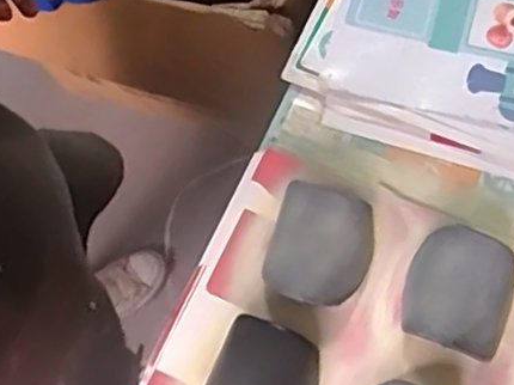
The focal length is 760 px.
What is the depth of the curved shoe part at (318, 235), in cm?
63.4
